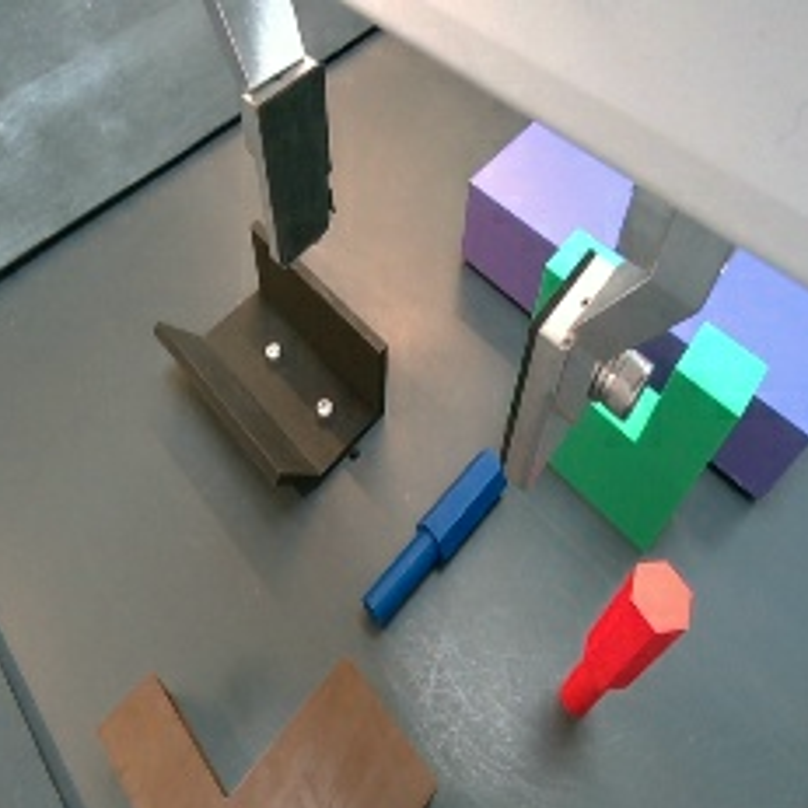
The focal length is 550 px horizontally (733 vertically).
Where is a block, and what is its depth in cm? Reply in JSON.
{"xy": [341, 788], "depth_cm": 23.2}
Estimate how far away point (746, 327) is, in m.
0.31
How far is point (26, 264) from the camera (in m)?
0.41
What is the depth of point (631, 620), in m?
0.20
